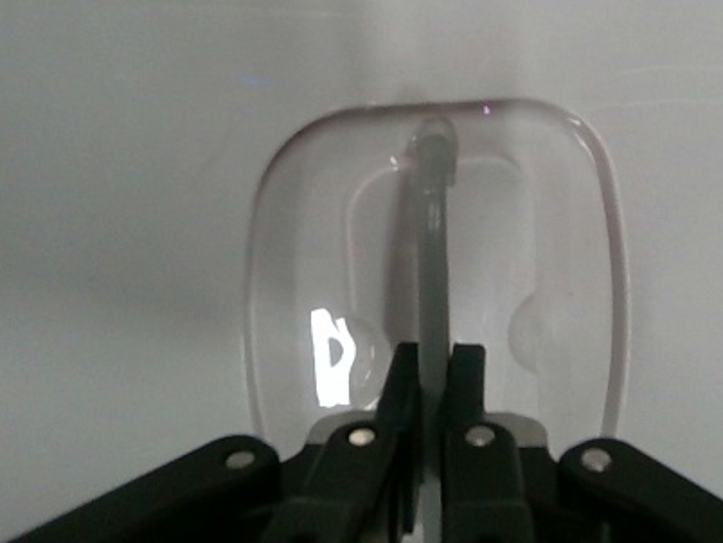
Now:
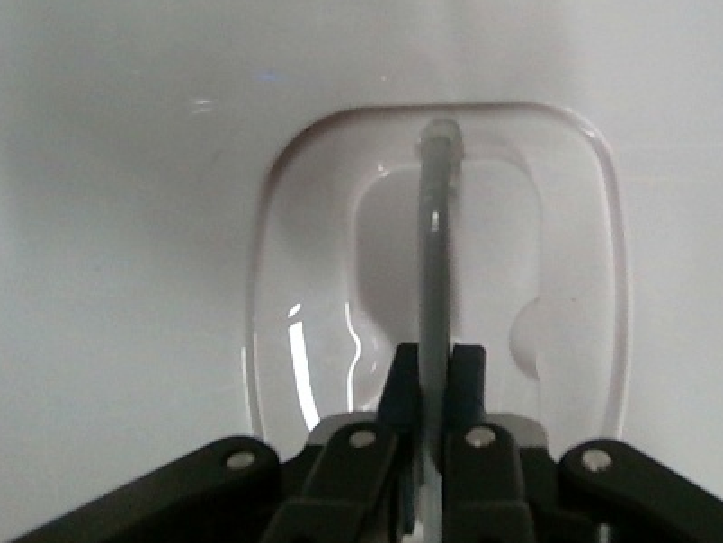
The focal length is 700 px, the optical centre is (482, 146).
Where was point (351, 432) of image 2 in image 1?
on the gripper
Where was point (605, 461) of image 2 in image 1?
on the gripper
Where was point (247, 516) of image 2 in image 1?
on the gripper
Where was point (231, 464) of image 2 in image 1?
on the gripper
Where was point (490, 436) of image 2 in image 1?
on the gripper
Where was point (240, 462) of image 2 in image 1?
on the gripper
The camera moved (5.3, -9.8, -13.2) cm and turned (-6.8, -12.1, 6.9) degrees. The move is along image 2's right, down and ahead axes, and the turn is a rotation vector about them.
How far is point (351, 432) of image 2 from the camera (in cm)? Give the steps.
In image 1: it moves with the camera, so can't triangulate
Estimated depth ≈ 12.0 cm
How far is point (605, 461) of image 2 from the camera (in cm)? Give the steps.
In image 1: it moves with the camera, so can't triangulate
Estimated depth ≈ 10.9 cm
